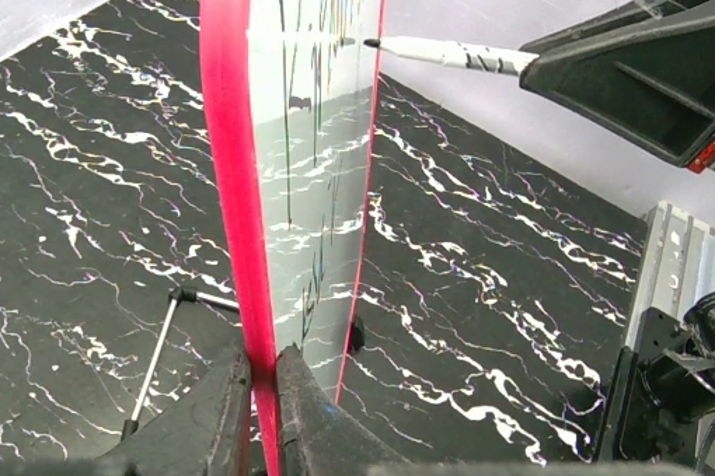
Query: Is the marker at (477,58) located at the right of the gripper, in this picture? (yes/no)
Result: yes
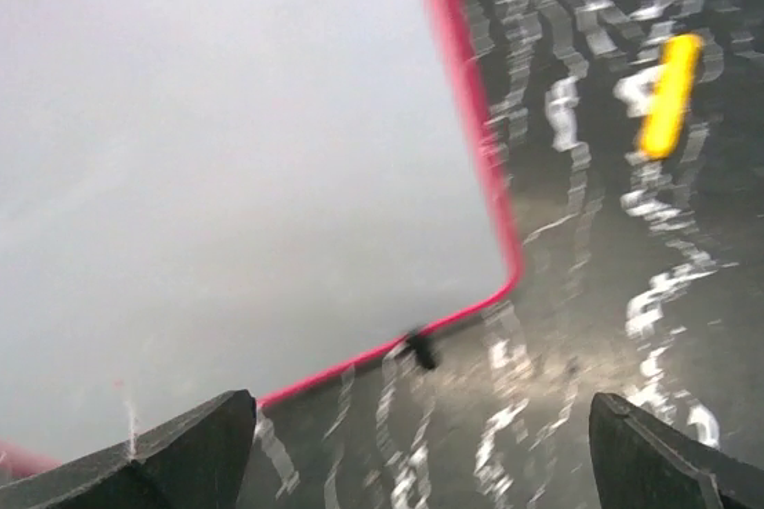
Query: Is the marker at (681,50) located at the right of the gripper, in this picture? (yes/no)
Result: yes
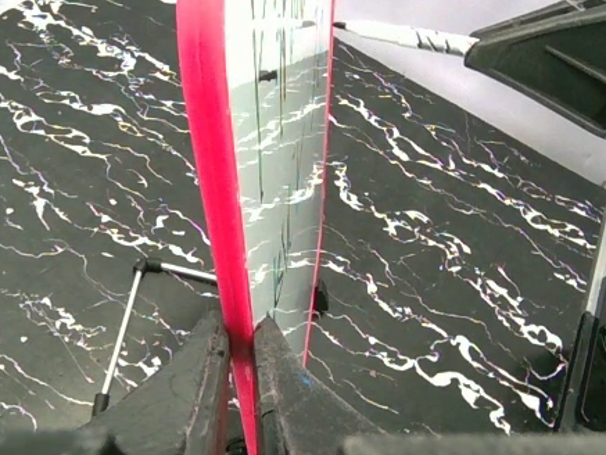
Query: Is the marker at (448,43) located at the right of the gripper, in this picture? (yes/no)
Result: yes
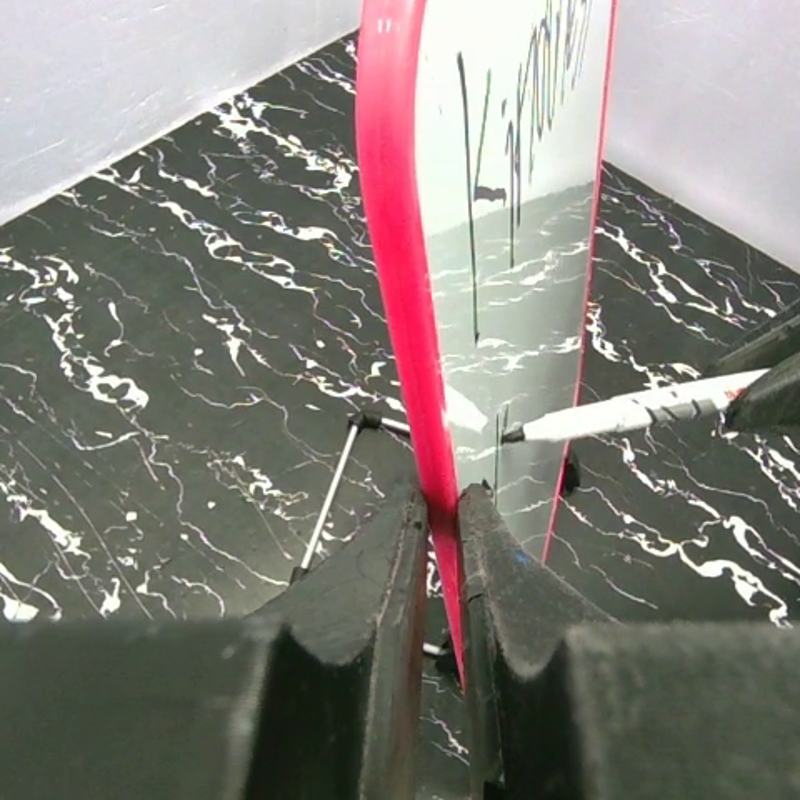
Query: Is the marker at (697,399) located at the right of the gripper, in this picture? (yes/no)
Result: yes
